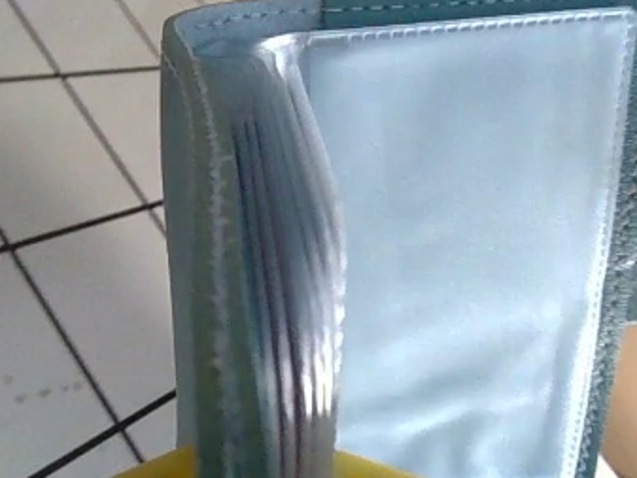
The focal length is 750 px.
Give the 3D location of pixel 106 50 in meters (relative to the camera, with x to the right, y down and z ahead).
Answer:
(-0.142, -0.127, 0.486)

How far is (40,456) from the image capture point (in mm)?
298

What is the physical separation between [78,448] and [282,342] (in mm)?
275

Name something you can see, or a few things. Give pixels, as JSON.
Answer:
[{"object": "card holder", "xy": [469, 252]}]

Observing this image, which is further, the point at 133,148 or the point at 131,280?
the point at 133,148

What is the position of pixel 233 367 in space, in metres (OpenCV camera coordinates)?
(-0.008, 0.012, 0.067)

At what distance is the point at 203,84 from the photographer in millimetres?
85

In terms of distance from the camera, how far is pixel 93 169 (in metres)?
0.415

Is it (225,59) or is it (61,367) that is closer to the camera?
(225,59)

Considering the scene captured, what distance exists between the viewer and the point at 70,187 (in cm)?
39.4

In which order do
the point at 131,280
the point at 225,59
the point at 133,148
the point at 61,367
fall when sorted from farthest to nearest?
the point at 133,148, the point at 131,280, the point at 61,367, the point at 225,59

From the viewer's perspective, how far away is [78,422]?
0.319 m

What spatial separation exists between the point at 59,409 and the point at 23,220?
0.100 meters

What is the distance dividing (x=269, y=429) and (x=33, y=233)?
1.064 feet

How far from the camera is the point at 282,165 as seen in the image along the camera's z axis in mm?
79

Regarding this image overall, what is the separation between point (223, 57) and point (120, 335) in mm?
293

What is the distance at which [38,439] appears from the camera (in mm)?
302

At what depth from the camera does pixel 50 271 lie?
354 millimetres
